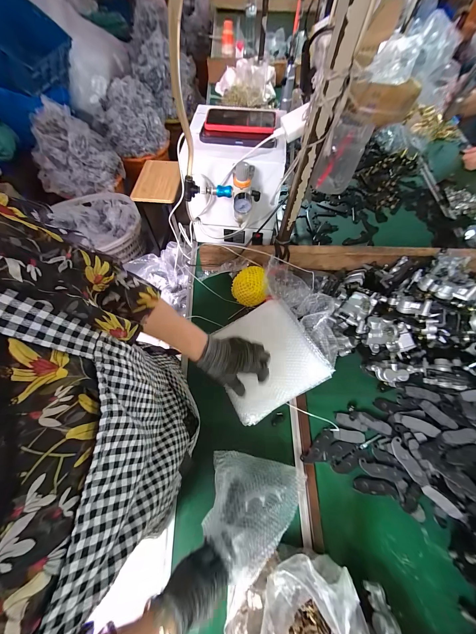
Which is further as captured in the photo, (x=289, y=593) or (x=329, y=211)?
(x=329, y=211)

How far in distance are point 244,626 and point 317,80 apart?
83.2 centimetres

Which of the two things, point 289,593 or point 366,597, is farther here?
point 366,597

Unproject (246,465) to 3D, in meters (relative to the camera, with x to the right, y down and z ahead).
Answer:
(0.017, 0.303, 0.457)

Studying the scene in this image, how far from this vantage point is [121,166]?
1.46 meters

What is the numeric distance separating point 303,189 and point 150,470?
550 mm

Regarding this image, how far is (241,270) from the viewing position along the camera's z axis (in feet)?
1.98

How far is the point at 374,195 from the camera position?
2.761 ft

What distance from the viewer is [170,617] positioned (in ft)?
0.86

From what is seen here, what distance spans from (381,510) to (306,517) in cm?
16.2

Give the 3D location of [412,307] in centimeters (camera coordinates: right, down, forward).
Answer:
(39.1, -2.1, 50.2)

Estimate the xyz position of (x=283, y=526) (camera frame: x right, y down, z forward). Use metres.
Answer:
(0.080, 0.369, 0.395)

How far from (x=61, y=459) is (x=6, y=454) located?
32mm

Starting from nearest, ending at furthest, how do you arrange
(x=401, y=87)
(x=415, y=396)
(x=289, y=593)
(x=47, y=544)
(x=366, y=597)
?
(x=47, y=544), (x=289, y=593), (x=366, y=597), (x=415, y=396), (x=401, y=87)

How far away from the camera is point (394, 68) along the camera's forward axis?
969 millimetres

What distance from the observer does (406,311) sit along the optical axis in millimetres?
511

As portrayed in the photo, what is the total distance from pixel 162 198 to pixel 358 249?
0.99 metres

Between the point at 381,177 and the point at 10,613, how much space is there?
1.25 meters

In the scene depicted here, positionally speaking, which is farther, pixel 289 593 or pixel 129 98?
pixel 129 98

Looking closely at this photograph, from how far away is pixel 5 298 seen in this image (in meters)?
0.15

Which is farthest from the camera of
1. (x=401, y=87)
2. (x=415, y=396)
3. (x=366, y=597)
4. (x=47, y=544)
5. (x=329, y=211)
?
(x=401, y=87)

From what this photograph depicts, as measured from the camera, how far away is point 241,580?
14.25 inches

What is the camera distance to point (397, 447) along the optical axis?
0.49 m
